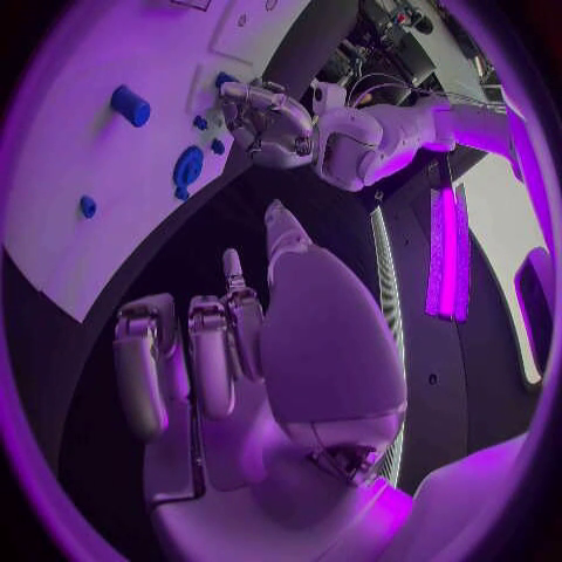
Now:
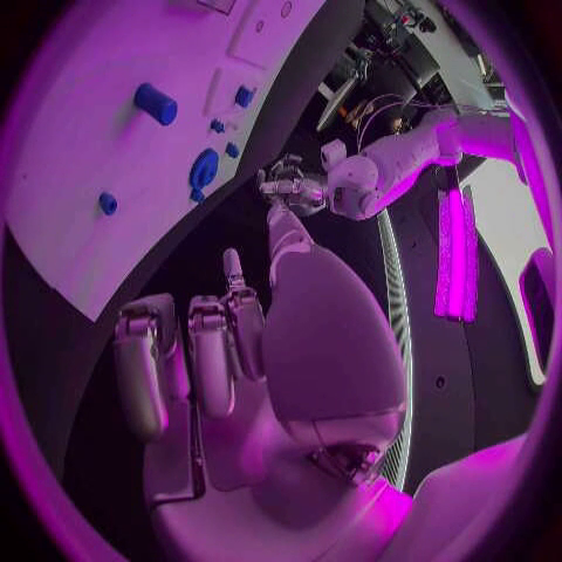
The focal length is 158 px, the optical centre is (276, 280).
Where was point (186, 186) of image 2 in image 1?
[170, 185]
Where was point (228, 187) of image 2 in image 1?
[215, 185]
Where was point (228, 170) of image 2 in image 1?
[215, 167]
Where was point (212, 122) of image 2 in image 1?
[195, 119]
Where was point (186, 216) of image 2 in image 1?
[171, 214]
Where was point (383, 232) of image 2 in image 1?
[376, 230]
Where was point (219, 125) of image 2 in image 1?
[202, 122]
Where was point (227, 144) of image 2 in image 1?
[212, 141]
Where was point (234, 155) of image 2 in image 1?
[220, 151]
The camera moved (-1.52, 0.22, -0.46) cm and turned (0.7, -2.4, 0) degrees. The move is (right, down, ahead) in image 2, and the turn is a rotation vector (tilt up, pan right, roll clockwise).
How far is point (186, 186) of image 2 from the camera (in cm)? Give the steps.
Match in image 1: (170, 185)
Lens distortion: too large to triangulate
Estimated depth ~ 21.6 cm
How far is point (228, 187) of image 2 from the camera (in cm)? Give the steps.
Match in image 1: (215, 185)
Lens distortion: too large to triangulate
Estimated depth ~ 40.6 cm
